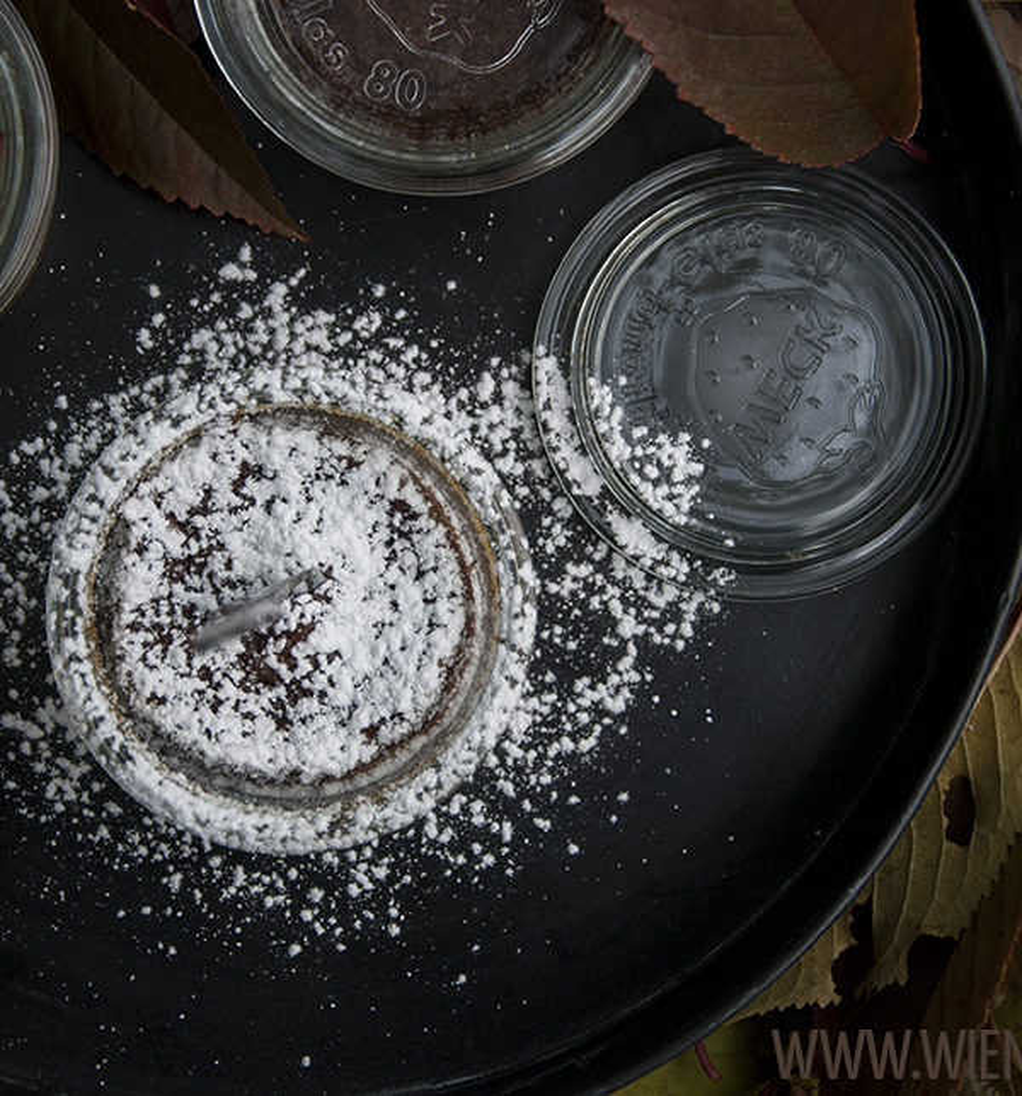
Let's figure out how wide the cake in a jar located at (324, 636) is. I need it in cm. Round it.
Roughly 7 cm
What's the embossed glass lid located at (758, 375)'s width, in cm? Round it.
Roughly 9 cm
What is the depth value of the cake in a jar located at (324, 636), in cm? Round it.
Roughly 29 cm
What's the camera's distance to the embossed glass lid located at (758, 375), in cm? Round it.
Roughly 30 cm
